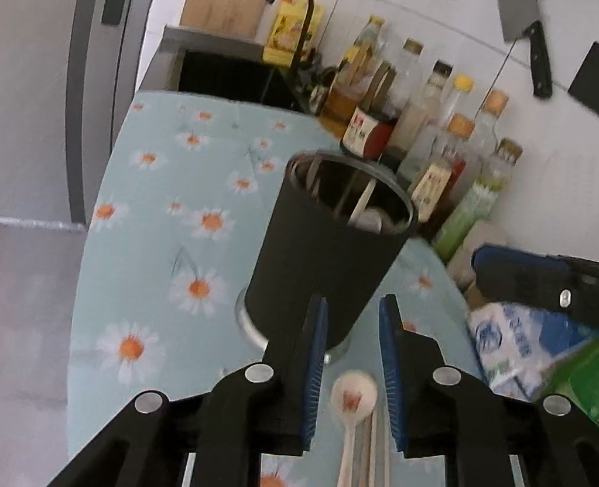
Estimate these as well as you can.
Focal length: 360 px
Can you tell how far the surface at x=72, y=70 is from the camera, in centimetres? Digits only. 96.0
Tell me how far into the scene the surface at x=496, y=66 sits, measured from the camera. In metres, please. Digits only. 0.466
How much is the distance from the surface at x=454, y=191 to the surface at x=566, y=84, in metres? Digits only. 0.235
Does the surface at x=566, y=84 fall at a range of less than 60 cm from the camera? Yes
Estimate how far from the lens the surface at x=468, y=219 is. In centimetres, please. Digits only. 47.0
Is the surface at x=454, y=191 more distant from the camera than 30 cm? Yes
